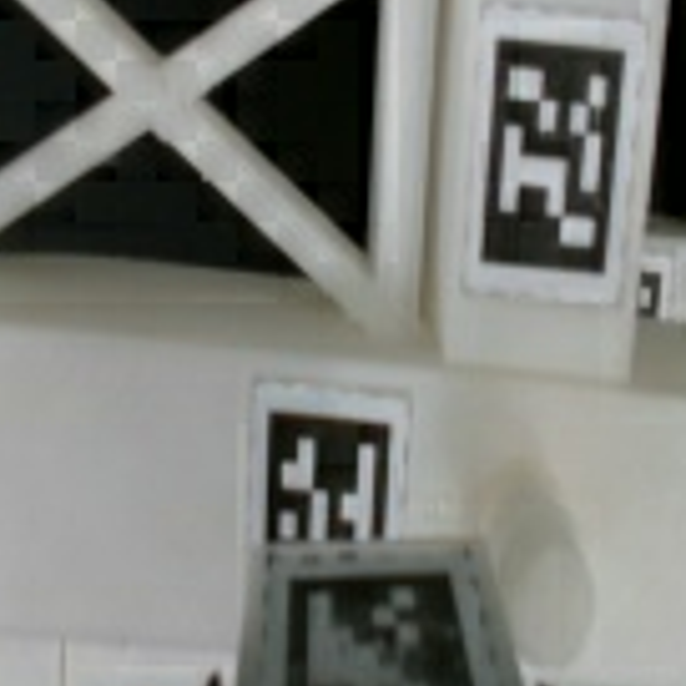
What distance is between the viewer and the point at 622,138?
0.126 metres

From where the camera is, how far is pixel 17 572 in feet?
0.423

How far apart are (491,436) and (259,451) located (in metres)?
0.038

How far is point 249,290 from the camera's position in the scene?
0.472ft

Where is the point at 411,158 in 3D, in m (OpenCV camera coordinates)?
(0.011, -0.017, 0.132)

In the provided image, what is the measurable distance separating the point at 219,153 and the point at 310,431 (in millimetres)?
29

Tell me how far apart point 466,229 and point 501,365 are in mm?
14

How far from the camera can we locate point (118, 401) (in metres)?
0.126

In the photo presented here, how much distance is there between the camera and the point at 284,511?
131 mm

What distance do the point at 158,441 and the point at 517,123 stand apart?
63 mm

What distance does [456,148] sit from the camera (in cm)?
12.5

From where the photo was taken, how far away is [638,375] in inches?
5.39

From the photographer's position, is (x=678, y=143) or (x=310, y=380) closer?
(x=310, y=380)

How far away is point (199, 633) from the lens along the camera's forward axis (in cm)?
13.3

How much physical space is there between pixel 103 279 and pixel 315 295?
0.037 meters

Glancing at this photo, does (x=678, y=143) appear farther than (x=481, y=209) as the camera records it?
Yes

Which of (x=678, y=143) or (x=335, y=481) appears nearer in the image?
(x=335, y=481)

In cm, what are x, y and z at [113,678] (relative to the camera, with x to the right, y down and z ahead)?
(-6.0, 4.9, 20.7)

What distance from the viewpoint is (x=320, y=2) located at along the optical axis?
12.6cm

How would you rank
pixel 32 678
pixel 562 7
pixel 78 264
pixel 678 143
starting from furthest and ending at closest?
pixel 678 143
pixel 32 678
pixel 78 264
pixel 562 7

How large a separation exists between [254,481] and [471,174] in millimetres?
44

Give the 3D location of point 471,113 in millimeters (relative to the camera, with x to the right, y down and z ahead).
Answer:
(20, -20, 123)

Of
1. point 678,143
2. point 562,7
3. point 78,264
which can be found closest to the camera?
point 562,7
